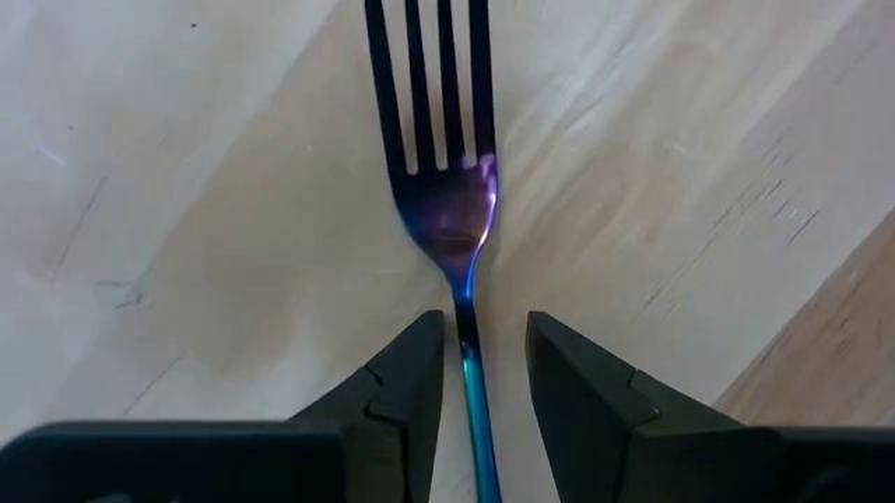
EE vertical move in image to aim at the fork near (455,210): up
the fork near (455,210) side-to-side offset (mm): left 9
